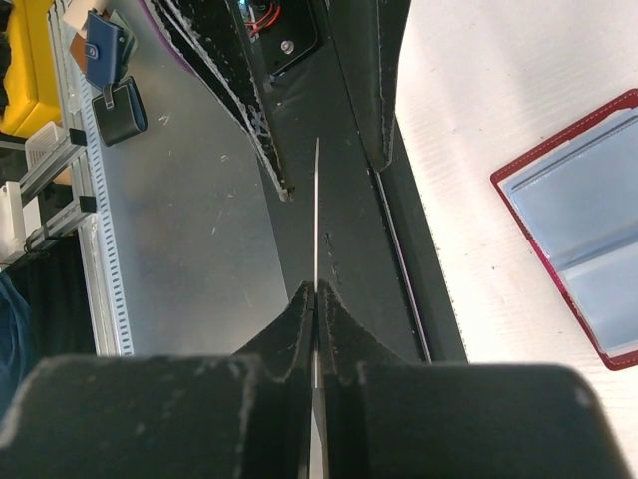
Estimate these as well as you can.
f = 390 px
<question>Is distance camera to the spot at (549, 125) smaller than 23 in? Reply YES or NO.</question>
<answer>YES.</answer>
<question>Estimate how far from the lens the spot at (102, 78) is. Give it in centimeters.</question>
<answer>58.8 cm.</answer>
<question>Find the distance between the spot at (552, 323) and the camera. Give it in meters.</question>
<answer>0.280 m.</answer>
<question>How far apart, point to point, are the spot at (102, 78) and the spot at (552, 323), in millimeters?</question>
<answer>666 mm.</answer>
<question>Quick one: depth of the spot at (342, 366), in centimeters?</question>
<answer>7.3 cm.</answer>
